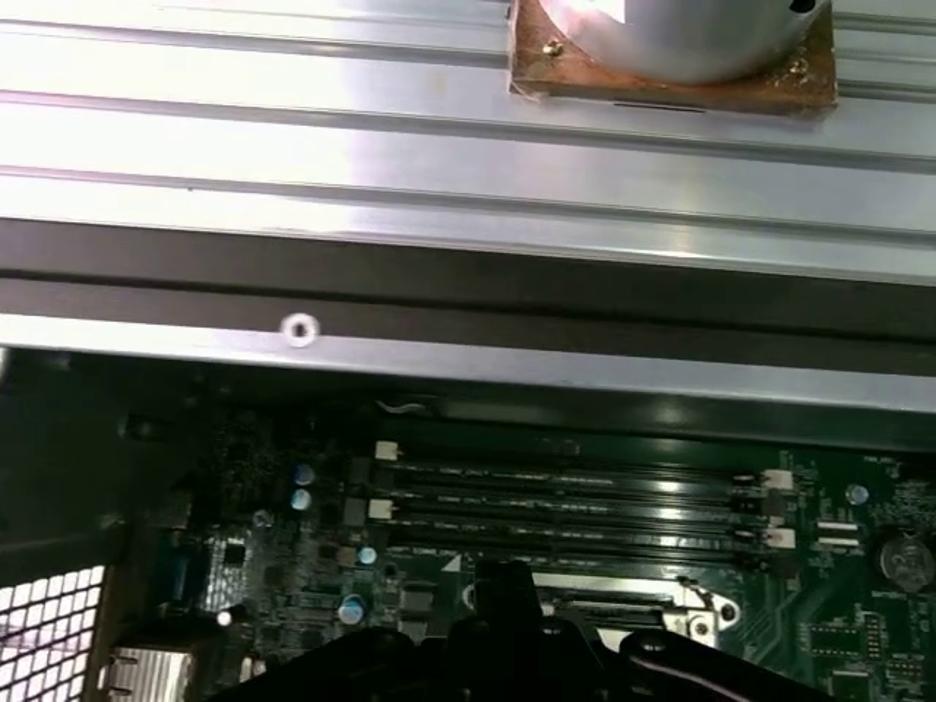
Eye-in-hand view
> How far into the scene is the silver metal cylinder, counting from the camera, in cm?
About 26 centimeters from the camera.
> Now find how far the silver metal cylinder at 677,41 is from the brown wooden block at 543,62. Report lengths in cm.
About 6 centimeters.
